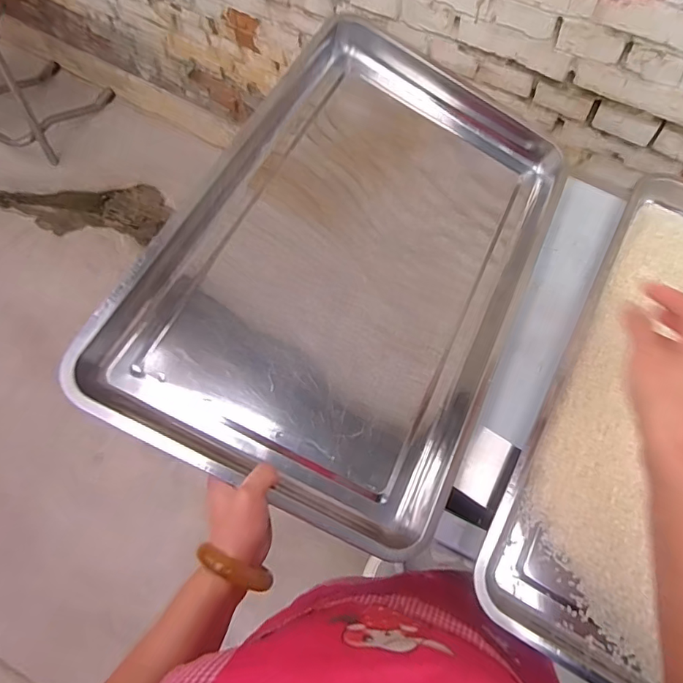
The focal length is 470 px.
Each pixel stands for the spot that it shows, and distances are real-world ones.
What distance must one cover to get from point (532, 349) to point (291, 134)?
0.419 meters

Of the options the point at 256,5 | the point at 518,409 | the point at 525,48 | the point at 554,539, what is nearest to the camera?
the point at 554,539

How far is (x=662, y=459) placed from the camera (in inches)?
12.98

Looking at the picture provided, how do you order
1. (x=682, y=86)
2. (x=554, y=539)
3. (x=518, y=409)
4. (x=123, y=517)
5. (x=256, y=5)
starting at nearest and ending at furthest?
(x=554, y=539) → (x=518, y=409) → (x=682, y=86) → (x=256, y=5) → (x=123, y=517)

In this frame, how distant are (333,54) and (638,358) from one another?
562 millimetres

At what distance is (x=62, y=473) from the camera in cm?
168.1

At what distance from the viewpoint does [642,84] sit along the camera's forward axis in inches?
29.75

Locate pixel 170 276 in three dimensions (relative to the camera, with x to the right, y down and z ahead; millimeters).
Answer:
(-183, -73, 527)

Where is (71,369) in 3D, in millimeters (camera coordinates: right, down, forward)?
(-243, 23, 458)

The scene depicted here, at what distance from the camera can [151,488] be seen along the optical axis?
1620mm

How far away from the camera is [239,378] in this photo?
53.1 cm

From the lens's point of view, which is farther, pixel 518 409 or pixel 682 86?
pixel 682 86

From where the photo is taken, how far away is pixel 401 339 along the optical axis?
1.901ft

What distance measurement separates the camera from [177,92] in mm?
1830

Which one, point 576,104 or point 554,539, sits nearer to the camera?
point 554,539

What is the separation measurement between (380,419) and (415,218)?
0.884ft

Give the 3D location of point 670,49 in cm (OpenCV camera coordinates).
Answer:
(53.9, -47.8, 68.6)

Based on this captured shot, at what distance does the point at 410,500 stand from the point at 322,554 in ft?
3.092

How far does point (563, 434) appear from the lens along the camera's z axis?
0.521 m

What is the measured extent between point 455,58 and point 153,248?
0.807 m

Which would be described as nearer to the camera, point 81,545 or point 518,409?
point 518,409

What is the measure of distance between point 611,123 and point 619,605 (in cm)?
83.7

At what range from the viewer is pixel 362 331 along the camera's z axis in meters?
0.575
